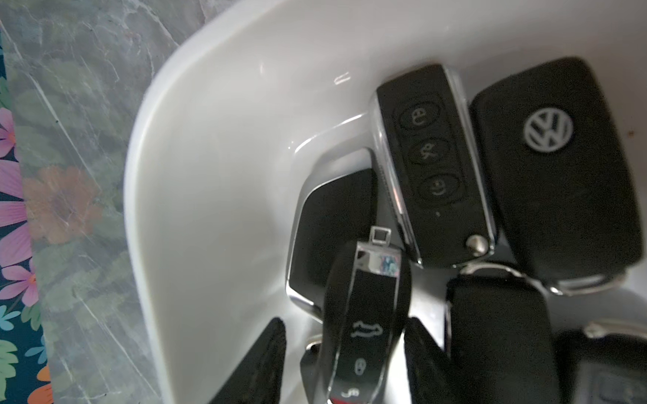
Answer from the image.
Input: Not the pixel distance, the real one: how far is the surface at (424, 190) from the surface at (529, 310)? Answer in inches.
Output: I'd say 1.8 in.
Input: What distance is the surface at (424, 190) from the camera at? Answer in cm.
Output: About 8.6 cm from the camera.
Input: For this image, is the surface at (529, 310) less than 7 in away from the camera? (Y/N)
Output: Y
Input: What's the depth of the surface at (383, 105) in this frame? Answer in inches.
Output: The camera is 3.3 in from the surface at (383, 105).
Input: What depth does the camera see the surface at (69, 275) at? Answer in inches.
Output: About 9.5 in from the camera.
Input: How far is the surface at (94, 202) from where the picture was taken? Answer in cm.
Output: About 20.8 cm.
